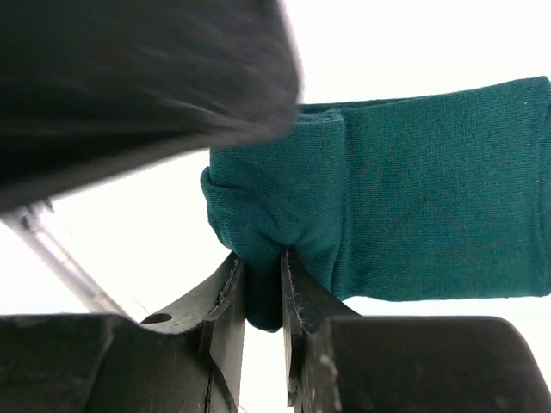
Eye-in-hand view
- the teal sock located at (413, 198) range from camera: 14 cm
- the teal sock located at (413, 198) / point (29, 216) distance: 22 cm
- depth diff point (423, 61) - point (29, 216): -8 cm
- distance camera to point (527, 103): 12 cm
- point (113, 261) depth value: 20 cm
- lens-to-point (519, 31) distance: 12 cm
